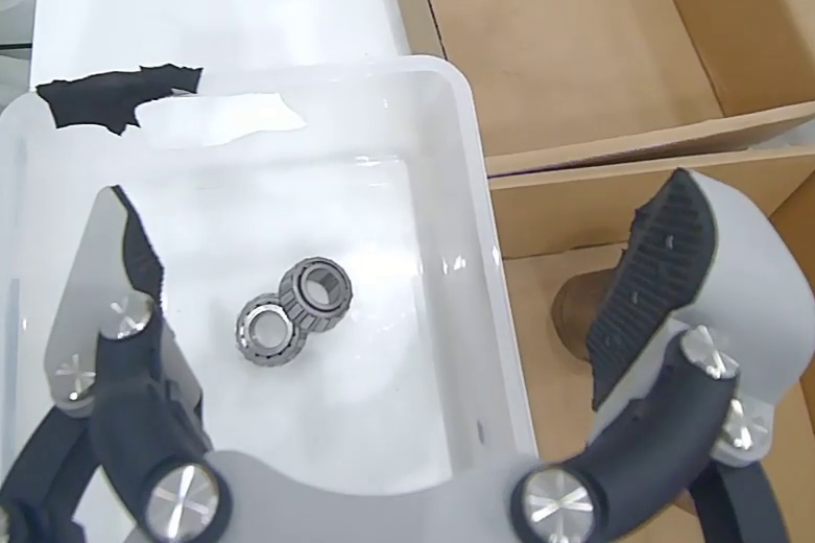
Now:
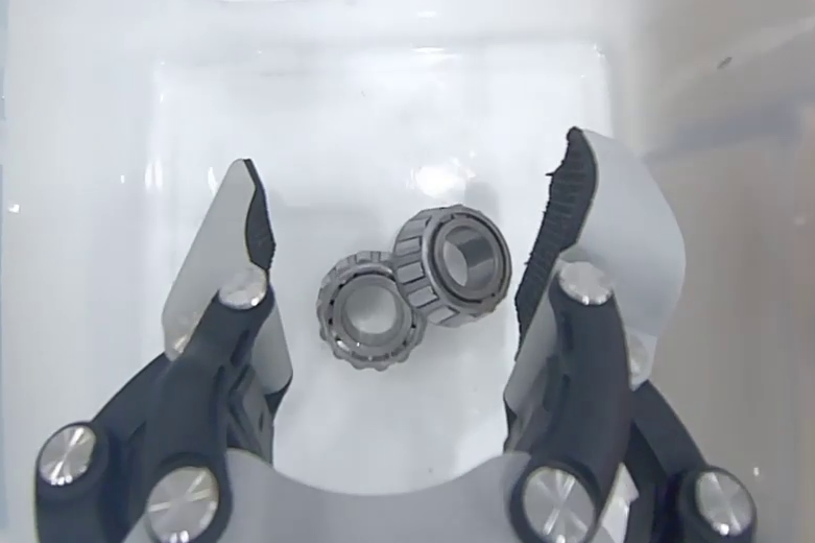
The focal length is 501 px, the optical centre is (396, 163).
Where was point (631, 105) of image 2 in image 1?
[422, 189]
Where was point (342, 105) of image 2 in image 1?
[247, 204]
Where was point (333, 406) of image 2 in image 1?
[247, 398]
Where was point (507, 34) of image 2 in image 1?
[346, 153]
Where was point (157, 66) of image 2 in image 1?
[128, 188]
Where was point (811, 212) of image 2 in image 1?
[462, 230]
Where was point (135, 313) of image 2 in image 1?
hidden
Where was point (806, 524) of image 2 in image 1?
[487, 394]
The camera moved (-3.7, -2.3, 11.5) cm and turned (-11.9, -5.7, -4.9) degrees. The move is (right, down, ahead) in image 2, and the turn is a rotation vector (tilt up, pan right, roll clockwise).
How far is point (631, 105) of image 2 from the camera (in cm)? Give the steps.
Match in image 1: (422, 189)
Lens distortion: small
Corrected for the turn = (422, 189) rotated by (11.9, 5.7, 4.9) degrees = (475, 88)
Disparity in x = 475 − 631 = -156 px
Pixels from centre = 475 − 396 = 79 px
Depth = (focal length × move right − pixels from centre × move ahead) / disparity = (501 × (-3.7) − 79 × 11.5) / (-156) = (-1853.7 − 908.5) / (-156) = -2762.2 / (-156) = 17.7 cm
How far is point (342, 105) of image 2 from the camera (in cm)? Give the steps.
Match in image 1: (247, 204)
Lens distortion: small
Corrected for the turn = (247, 204) rotated by (11.9, 5.7, 4.9) degrees = (301, 89)
Disparity in x = 301 − 342 = -41 px
Pixels from centre = 301 − 396 = -95 px
Depth = (focal length × move right − pixels from centre × move ahead) / disparity = (501 × (-3.7) − (-95) × 11.5) / (-41) = (-1853.7 − (-1092.5)) / (-41) = -761.2 / (-41) = 18.6 cm
